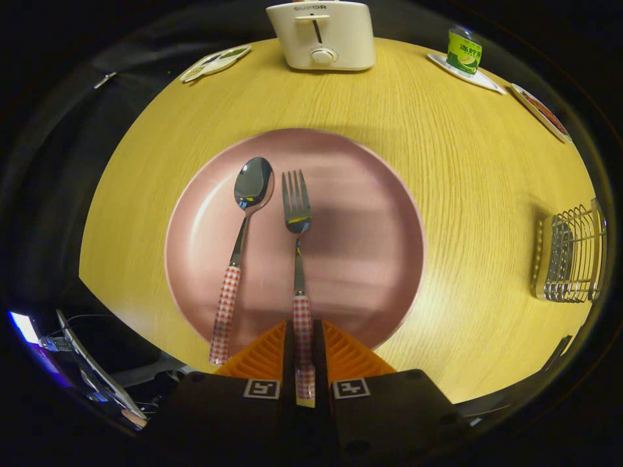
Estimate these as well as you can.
### What is the depth value of the spot at pixel <398, 180>? Reply in plain English.
Its depth is about 143 mm.

### The spot at pixel <351, 167> is how far from the spot at pixel <220, 189>? Reply in plain English.
I'd say 124 mm.

### How far does the spot at pixel <431, 117> lie from the point of view of this shot? Reply in plain English.
177 mm from the camera.

### Tell me the distance from the camera to the spot at pixel <241, 297>. Reply in plain English.
Somewhere near 167 mm.

### Would you say the spot at pixel <220, 189> sits under 100 mm away from the camera?
No

### Do you think the spot at pixel <394, 113> or the spot at pixel <399, 189> is closer to the camera? Reply in plain English.
The spot at pixel <399, 189>.

### Along the viewing direction, how far away is the spot at pixel <351, 167>? Reply in plain English.
The depth is 166 mm.

